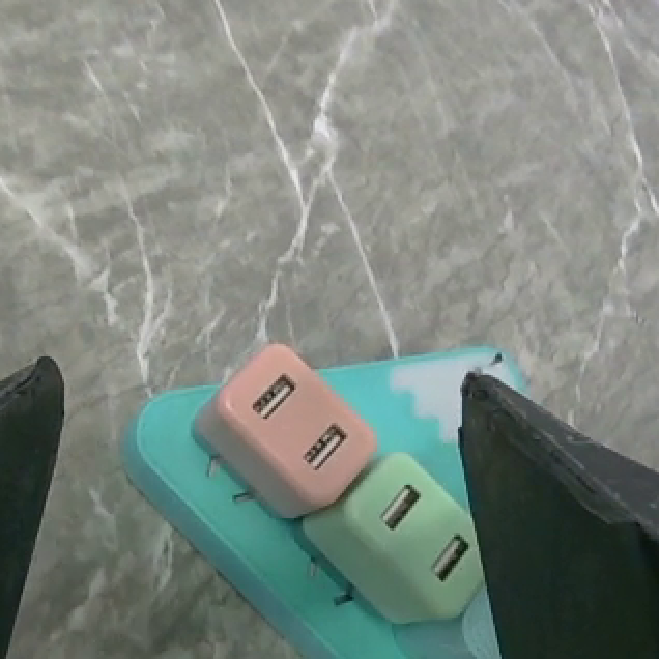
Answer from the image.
If the image is turned a quarter turn counterclockwise, does the teal socket block located at 398,535 end up lower or higher than the pink cube charger located at 278,425? Format: JSON
=> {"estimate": "higher"}
Is it untrue that the pink cube charger located at 278,425 is not left of the teal socket block located at 398,535? Format: JSON
=> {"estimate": "yes"}
